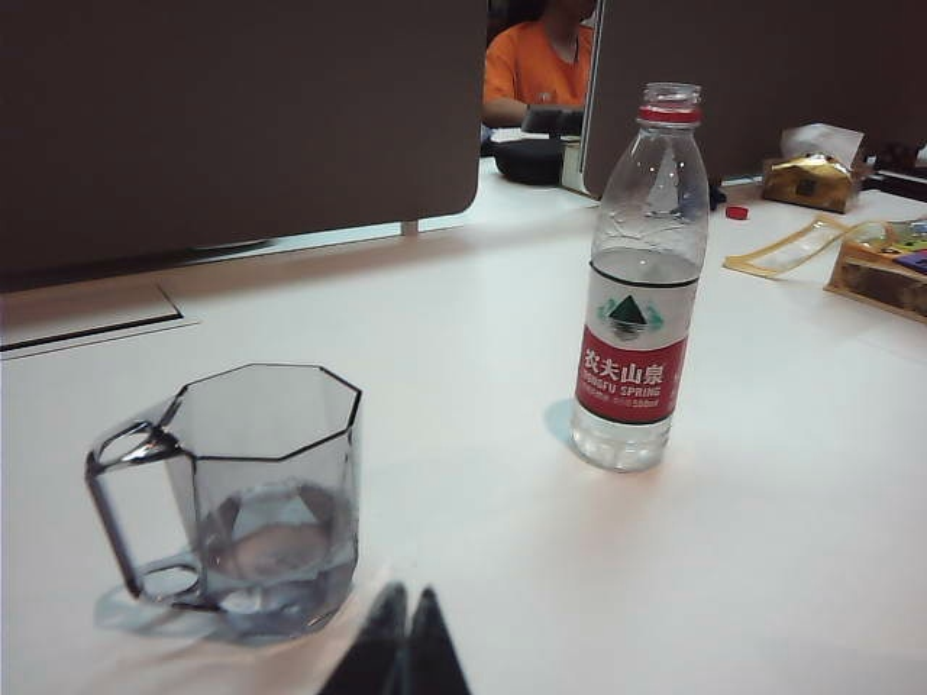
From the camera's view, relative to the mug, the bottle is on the right.
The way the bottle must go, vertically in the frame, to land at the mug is down.
